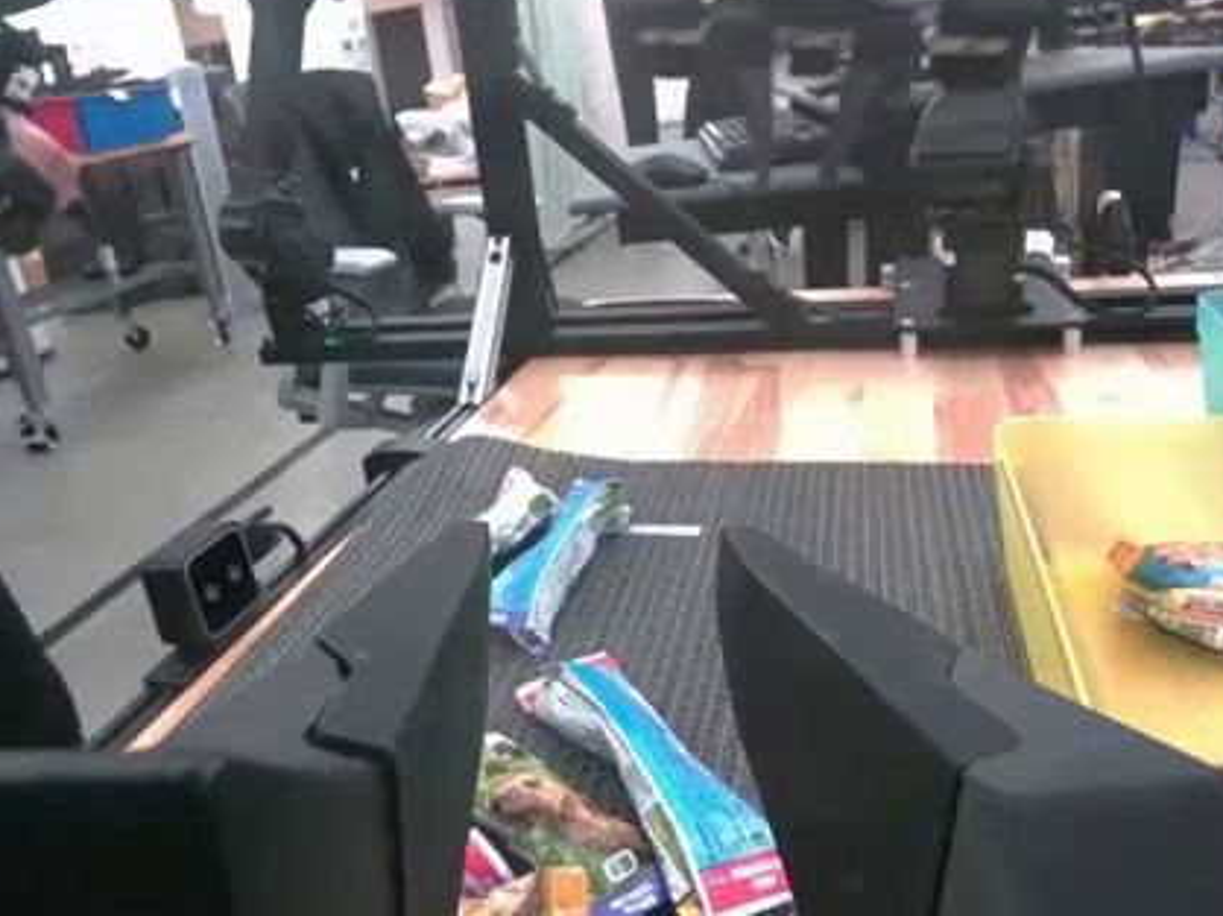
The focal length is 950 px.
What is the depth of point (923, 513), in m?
0.483
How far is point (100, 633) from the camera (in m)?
2.099
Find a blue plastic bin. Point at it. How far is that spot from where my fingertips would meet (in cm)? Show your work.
Where the fingertips would meet: at (606, 560), depth: about 10.9 cm
Blue plastic bin: at (133, 115), depth: about 348.0 cm
Ahead = object depth - fingertip depth = 348.0 - 10.9 = 337.1 cm
Right of the fingertips: about -141.6 cm
Down from the fingertips: about -106.3 cm
Straight-line distance = sqrt(ahead^2 + right^2 + down^2) = sqrt(337.1^2 + (-141.6)^2 + (-106.3)^2) = 380.8 cm
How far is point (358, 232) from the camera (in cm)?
205.7
